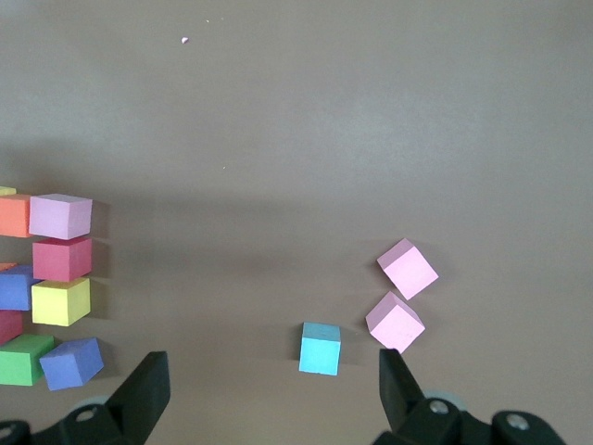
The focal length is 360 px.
- If a person described the red block at [60, 260] as being to the left of the blue block at [320, 342] here, did they get it right?
- yes
- Viewed from the camera, which direction does the blue block at [320, 342] move if it trades places with the purple block at [60, 217]: left or right?
- left
- Is a rightward move in the image the correct choice for getting from the pink block at [404, 264] to the red block at [60, 260]?
- no
- Taking error as where the robot ended minus where it should be, in image x increasing rightward: if it should be at the pink block at [404, 264] but ended at the purple block at [60, 217], is the error negative or positive?
- negative
- Scrolling through this picture from its upper end, which of the blue block at [320, 342] or the pink block at [404, 264] do you come across first?
- the pink block
- Pushing a blind up over this picture from the bottom, which disappears first: the pink block at [404, 264] or the blue block at [320, 342]?
- the blue block
